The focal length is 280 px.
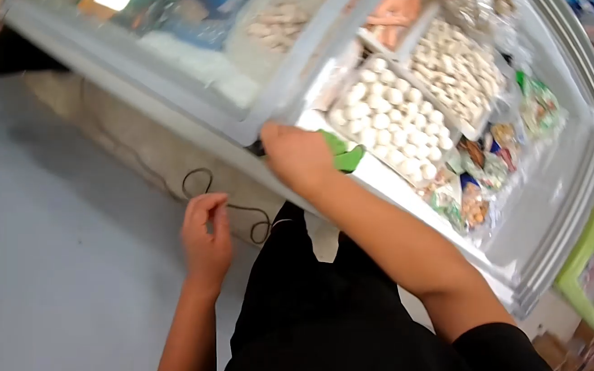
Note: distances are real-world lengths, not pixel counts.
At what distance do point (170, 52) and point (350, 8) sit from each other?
36.8cm

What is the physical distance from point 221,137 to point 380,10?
0.431 meters

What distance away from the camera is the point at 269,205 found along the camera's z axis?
1.328 metres

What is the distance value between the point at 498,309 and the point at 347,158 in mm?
291

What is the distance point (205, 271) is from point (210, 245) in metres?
0.035

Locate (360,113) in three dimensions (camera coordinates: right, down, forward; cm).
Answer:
(12.4, -14.2, 52.3)

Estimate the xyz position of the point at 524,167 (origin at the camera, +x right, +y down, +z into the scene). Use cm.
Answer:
(80.7, -6.7, 73.9)

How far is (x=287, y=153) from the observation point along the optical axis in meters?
0.356

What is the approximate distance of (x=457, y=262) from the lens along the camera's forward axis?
0.269m

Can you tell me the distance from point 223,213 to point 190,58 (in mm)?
340

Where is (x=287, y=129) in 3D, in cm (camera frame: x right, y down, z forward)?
(-1.4, -7.6, 37.1)

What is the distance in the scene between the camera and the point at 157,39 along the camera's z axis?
19.26 inches

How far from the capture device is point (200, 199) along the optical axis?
350 mm

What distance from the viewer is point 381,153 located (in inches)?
21.69

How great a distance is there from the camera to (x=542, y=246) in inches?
22.06

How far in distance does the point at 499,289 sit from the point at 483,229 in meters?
0.289

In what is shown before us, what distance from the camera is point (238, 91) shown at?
0.463 m

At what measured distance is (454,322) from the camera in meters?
0.230
